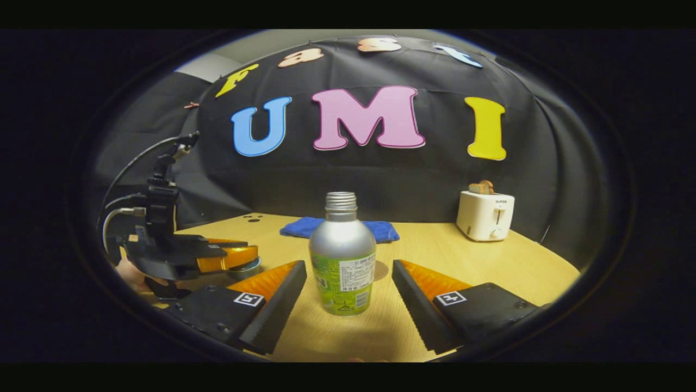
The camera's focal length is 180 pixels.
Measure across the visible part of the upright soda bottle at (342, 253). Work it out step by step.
Real size ~ 6.6 cm
Edges: (310, 253), (375, 253)
Apparent size = 375 - 310 = 65 px
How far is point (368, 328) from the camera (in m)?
0.173
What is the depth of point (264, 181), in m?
0.739
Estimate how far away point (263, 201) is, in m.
0.774
